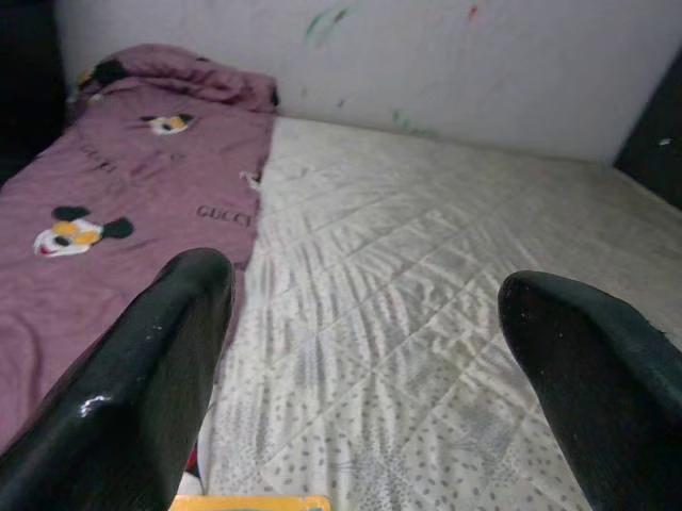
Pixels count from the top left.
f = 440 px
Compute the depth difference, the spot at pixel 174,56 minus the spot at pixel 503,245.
about 0.224 m
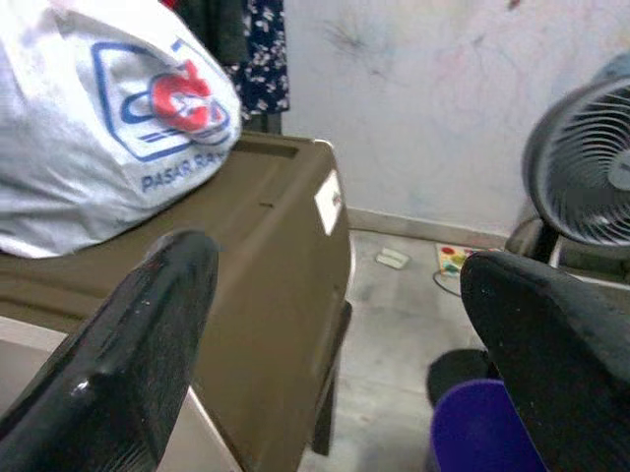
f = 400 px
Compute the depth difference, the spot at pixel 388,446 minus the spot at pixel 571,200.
about 0.278 m
